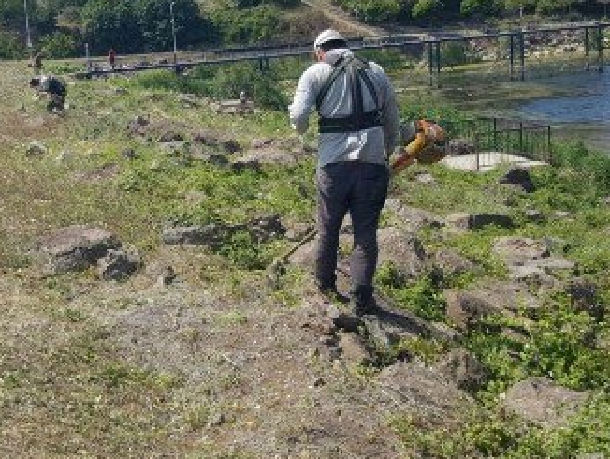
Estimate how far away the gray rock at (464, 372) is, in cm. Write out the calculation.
Edges: (445, 353), (482, 387)
Real size ≈ 29.7 cm
Size in the image = √((482 − 445)² + (387 − 353)²) = 50 px
Focal length ≈ 940 px
Distance from the camera = focal length × real size / size in the image = 940 × 29.7 / 50 = 558.4 cm
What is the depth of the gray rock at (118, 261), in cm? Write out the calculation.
Edges: (96, 263), (141, 263)
Real size ≈ 36.5 cm
Size in the image = 141 − 96 = 45 px
Distance from the camera = focal length × real size / size in the image = 940 × 36.5 / 45 = 762.4 cm
